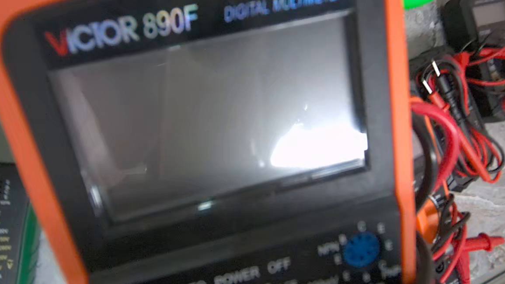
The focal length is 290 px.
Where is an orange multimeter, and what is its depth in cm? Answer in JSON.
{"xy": [195, 71], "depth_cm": 5.3}
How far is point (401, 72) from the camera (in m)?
0.060
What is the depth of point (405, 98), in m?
0.061
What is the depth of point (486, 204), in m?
0.308
